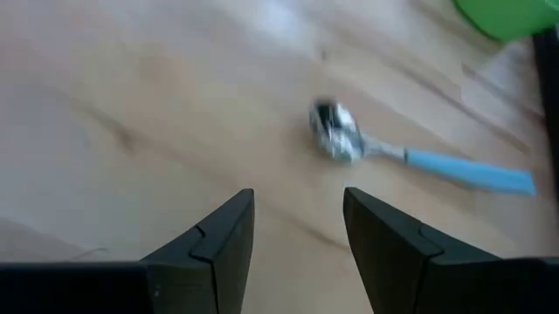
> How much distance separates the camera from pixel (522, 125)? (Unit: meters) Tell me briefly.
The z-distance from the camera to pixel (522, 125) is 0.248 m.
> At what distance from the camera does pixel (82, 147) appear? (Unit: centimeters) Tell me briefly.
From the lens, pixel (82, 147) is about 11.9 cm away.
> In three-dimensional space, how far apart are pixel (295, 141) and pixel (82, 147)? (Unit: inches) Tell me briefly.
The real-world distance between pixel (295, 141) and pixel (82, 147) is approximately 3.9 in.
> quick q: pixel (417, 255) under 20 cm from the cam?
yes
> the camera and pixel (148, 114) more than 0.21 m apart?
no
